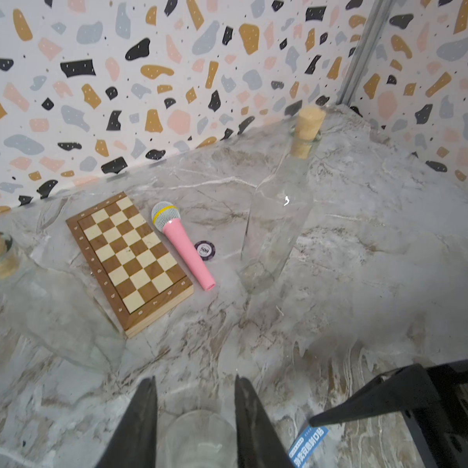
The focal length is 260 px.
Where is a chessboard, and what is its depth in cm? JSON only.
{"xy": [145, 285], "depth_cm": 40.7}
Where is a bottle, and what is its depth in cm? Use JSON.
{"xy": [283, 197], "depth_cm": 27.9}
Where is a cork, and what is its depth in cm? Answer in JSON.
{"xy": [312, 116], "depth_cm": 22.1}
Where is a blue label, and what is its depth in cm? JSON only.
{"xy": [309, 439], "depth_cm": 32.5}
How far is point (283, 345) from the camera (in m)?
0.388
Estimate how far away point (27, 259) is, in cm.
19.7
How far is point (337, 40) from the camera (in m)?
0.624
